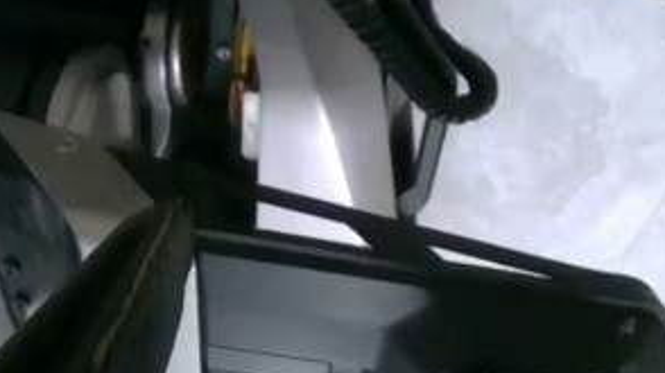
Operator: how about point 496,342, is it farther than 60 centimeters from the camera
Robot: Nope
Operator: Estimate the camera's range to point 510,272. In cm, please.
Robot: Its depth is about 31.3 centimeters.
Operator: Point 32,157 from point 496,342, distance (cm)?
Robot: They're about 21.8 centimeters apart.
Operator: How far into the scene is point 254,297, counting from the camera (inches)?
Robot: Point 254,297 sits about 12.9 inches away.
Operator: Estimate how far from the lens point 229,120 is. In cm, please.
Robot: About 57.3 centimeters.
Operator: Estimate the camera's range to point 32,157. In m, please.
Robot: Estimated at 0.337 meters.
